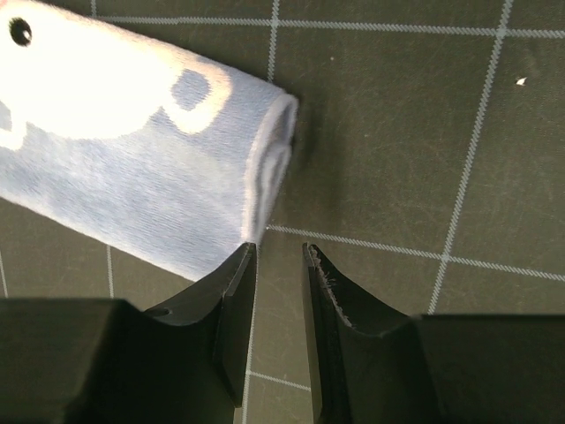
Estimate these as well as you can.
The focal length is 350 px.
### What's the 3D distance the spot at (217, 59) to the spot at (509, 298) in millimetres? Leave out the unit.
201

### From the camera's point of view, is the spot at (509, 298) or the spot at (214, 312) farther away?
spot at (509, 298)

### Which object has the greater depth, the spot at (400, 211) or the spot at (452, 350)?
spot at (400, 211)

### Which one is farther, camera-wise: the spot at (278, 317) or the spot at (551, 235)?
spot at (278, 317)

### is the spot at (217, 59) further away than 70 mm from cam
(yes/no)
yes

